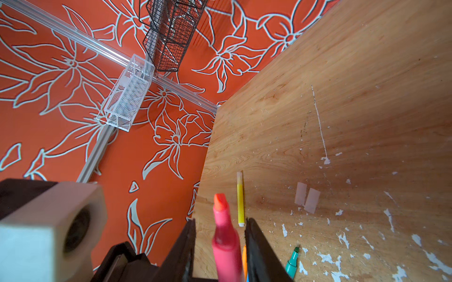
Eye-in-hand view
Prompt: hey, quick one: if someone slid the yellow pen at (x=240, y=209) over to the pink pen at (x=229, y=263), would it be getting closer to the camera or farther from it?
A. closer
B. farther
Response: A

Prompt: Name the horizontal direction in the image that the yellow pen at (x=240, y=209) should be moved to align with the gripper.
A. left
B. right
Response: A

